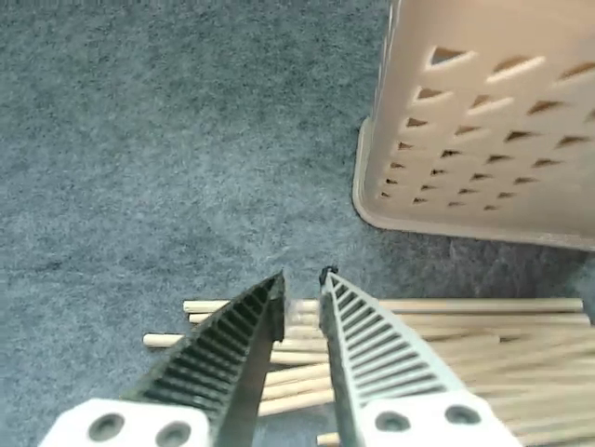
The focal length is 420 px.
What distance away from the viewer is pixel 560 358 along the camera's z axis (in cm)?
18.8

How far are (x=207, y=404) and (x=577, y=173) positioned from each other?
5.67 inches

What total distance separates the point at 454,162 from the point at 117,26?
0.806 ft

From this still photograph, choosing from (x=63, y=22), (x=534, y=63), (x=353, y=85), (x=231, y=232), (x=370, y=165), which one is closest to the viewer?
(x=534, y=63)

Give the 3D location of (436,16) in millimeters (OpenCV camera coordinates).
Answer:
(32, -47, 97)

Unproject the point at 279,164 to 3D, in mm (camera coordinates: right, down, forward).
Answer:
(-10, -33, 240)

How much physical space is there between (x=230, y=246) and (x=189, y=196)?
3.9cm

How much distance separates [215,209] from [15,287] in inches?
4.37

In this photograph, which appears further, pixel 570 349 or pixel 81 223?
pixel 81 223

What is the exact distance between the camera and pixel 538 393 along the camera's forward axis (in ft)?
0.60

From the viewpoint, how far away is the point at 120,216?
0.23 meters

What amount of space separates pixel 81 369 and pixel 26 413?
0.102 ft

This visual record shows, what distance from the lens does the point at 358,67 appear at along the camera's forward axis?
0.861 feet

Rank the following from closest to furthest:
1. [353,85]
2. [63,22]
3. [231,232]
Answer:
[231,232] < [353,85] < [63,22]

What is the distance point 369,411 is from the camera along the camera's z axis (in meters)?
0.07

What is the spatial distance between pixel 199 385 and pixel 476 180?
0.13 meters

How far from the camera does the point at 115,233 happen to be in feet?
0.75

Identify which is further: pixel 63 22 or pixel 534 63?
pixel 63 22

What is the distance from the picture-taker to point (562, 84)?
10.8cm

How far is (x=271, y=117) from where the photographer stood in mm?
252

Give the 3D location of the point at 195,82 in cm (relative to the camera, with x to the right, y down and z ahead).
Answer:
(-6.3, -8.8, 26.4)

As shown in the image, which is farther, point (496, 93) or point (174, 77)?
point (174, 77)

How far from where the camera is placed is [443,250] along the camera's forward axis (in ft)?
0.71
